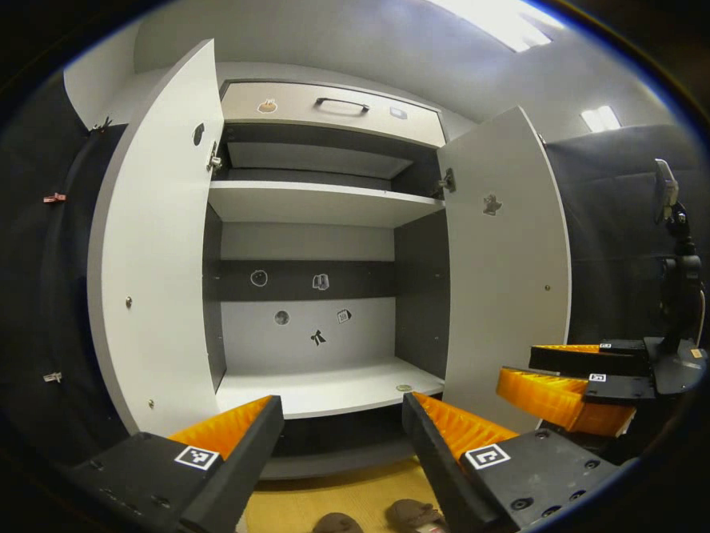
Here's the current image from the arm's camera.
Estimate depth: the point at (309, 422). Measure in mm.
570mm
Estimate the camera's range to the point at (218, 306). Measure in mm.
567mm
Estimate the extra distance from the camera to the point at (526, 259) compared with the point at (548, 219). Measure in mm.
44mm
